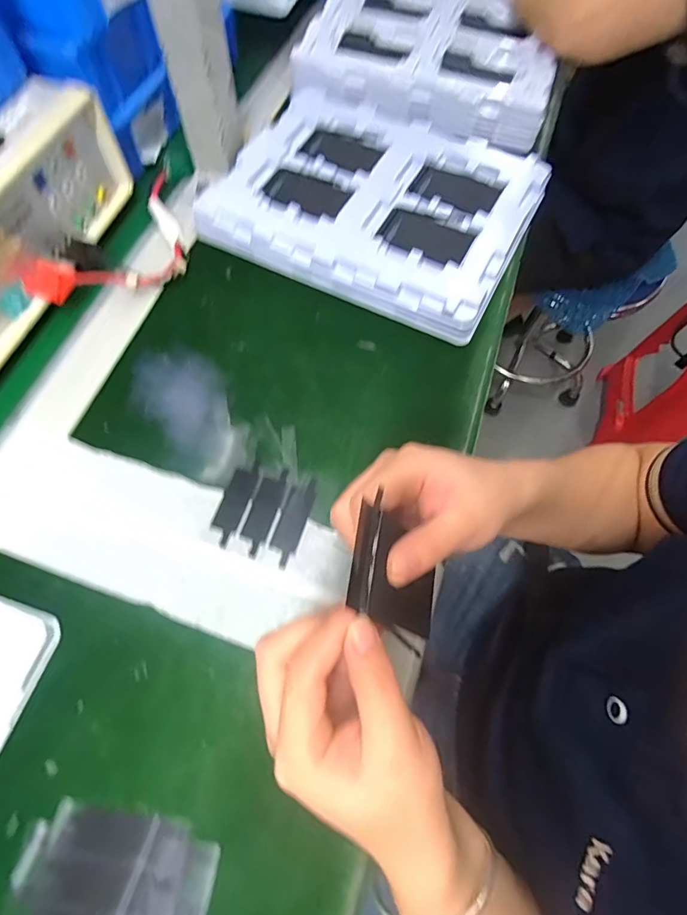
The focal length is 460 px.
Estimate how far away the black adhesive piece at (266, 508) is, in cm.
33.6
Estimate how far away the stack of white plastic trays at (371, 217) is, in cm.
44.3
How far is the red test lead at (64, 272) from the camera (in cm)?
41.2
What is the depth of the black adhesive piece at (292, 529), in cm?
33.4
